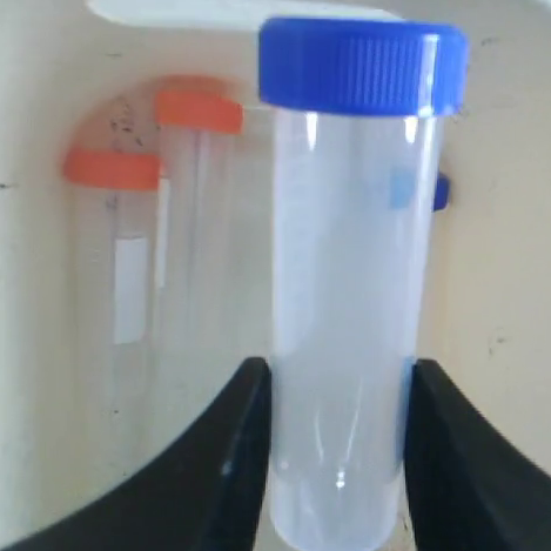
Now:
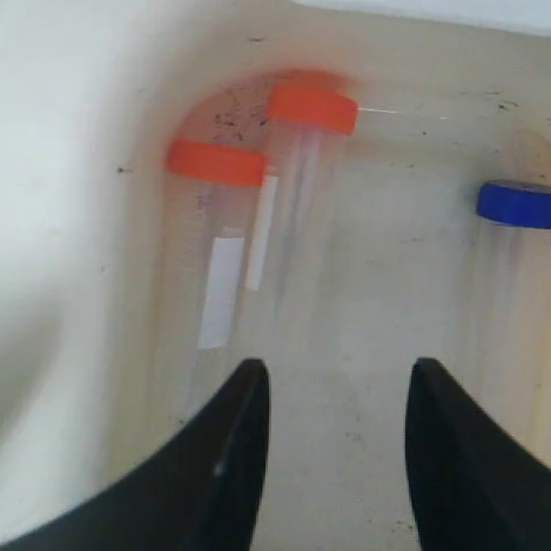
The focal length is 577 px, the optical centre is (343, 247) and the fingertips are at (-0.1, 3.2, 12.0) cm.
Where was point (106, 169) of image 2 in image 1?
out of view
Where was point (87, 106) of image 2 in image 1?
out of view
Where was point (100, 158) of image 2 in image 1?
out of view
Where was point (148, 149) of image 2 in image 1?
[34, 164]
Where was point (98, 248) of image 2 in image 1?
out of view
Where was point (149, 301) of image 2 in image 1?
[61, 302]
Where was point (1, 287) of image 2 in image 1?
out of view
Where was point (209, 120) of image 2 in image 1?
[105, 127]
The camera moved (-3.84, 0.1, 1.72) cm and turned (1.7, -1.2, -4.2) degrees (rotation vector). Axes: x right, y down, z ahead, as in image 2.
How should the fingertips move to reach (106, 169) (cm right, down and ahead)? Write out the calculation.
Same point in image 1: out of view, so can't triangulate
Depth: about 16.3 cm
Right of the camera = (x - centre x) * depth / focal length = (106 - 343) * 16.3 / 577 = -6.7 cm
Down from the camera = (y - centre y) * depth / focal length = (169 - 247) * 16.3 / 577 = -2.2 cm
From the fingertips = (right, down, depth) - fingertips = (-6.7, -2.2, 16.3) - (-0.1, 3.2, 12.0) = (-6.6, -5.4, 4.3) cm
Would closing now pinch that exact spot? no
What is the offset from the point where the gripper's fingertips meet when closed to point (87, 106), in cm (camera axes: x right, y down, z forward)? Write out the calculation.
Same point in image 1: out of view, so can't triangulate
Depth: about 13.7 cm
Right of the camera = (x - centre x) * depth / focal length = (87 - 343) * 13.7 / 577 = -6.1 cm
Down from the camera = (y - centre y) * depth / focal length = (106 - 247) * 13.7 / 577 = -3.3 cm
From the fingertips = (right, down, depth) - fingertips = (-6.1, -3.3, 13.7) - (-0.1, 3.2, 12.0) = (-6.0, -6.5, 1.7) cm
Would closing now pinch that exact spot? no
